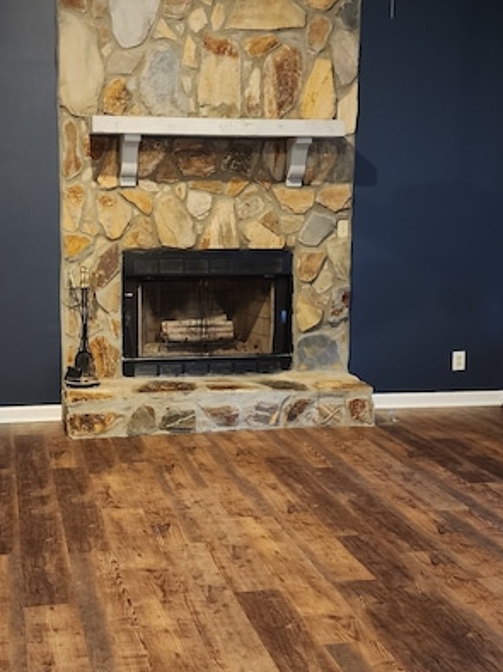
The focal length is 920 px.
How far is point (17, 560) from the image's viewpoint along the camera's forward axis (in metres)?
3.17

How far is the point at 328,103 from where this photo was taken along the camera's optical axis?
5268 millimetres

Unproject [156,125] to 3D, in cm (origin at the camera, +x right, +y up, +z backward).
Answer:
(-51, 110, -480)

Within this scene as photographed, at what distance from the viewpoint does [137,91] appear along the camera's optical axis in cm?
501

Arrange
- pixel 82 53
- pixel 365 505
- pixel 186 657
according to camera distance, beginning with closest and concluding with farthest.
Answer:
pixel 186 657 < pixel 365 505 < pixel 82 53

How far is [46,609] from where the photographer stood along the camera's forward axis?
2.81 metres

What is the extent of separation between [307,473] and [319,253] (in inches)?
61.9

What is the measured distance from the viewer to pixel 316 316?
17.8 ft

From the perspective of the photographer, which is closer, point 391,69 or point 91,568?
point 91,568

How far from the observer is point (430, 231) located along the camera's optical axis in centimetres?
556

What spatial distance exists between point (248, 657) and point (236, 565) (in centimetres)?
64

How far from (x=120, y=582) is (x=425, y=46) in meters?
3.72

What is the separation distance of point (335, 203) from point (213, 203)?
2.34 feet

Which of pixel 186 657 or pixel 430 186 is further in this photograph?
pixel 430 186

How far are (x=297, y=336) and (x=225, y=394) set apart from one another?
697mm

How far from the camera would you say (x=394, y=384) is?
221 inches

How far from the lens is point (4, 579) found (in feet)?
9.90

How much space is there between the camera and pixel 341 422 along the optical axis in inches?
203

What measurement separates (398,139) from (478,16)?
84 centimetres

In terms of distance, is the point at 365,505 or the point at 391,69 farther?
the point at 391,69

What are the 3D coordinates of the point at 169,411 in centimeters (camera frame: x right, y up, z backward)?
(-44, -41, -487)

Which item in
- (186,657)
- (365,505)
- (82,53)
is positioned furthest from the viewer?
(82,53)

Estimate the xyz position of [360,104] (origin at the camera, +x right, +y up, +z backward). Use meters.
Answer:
(0.61, 1.32, -5.35)
